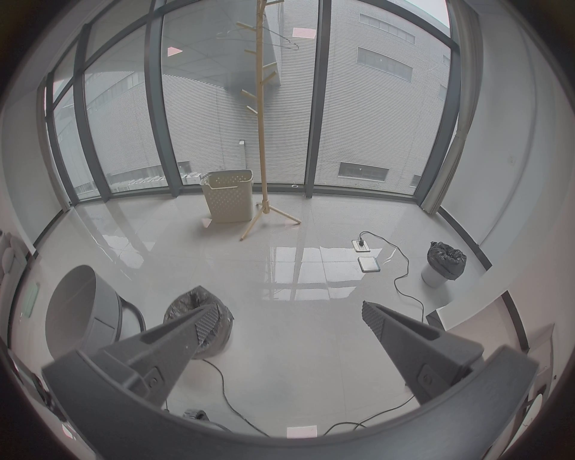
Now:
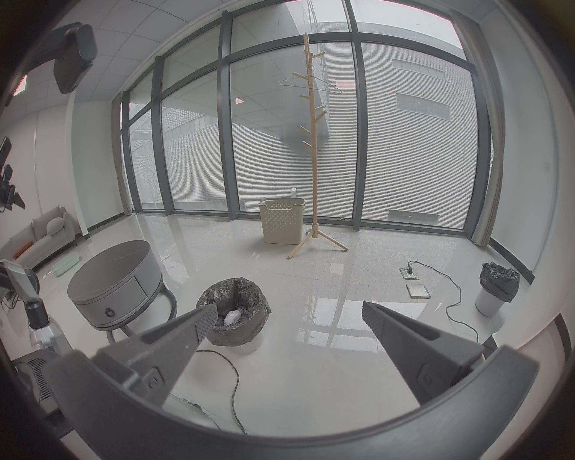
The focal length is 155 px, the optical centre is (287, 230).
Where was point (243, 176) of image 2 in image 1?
[180, 144]
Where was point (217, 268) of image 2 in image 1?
[170, 263]
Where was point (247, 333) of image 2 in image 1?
[218, 345]
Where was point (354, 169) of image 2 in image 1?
[307, 130]
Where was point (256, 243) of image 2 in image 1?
[205, 223]
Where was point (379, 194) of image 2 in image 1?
[333, 155]
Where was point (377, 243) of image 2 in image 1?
[329, 212]
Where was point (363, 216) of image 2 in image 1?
[316, 182]
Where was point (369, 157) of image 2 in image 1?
[324, 115]
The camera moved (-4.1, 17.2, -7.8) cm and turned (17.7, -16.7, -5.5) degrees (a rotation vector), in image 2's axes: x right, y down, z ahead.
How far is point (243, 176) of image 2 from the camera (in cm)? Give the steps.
In image 1: (180, 144)
Lens distortion: too large to triangulate
Estimated depth ≈ 180.9 cm
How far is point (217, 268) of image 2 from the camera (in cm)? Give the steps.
In image 1: (170, 263)
Lens distortion: too large to triangulate
Estimated depth ≈ 103.4 cm
